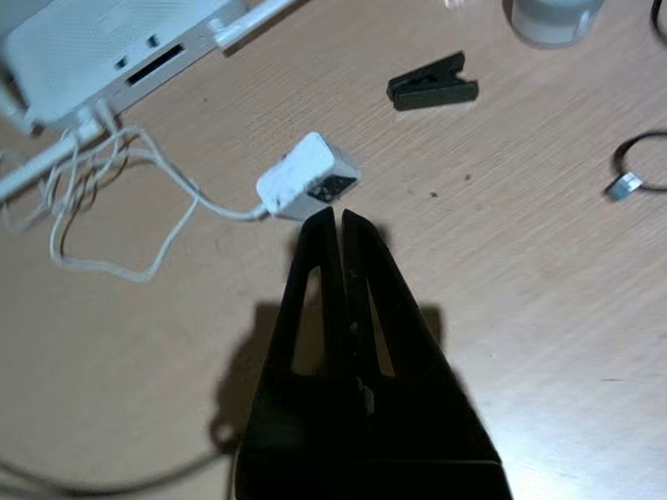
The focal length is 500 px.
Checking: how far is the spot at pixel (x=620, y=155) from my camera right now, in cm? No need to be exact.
37 cm.
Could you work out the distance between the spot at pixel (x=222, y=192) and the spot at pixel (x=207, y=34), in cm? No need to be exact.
15 cm.
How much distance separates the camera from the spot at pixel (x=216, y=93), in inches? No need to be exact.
18 in.
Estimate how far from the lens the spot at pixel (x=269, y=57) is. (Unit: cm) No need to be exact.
46 cm.
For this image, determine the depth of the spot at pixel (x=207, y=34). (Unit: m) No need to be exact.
0.45 m.
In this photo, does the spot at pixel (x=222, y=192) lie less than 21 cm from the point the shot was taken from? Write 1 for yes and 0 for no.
0
